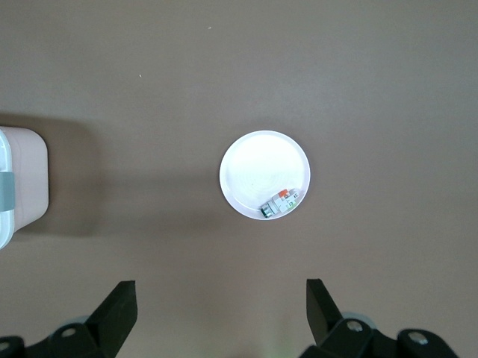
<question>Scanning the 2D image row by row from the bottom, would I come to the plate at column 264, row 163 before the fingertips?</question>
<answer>no</answer>
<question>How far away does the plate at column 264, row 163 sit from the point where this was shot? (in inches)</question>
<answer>23.5</answer>
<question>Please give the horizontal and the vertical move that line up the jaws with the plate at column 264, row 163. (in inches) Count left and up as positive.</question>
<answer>[-2.6, 1.7]</answer>
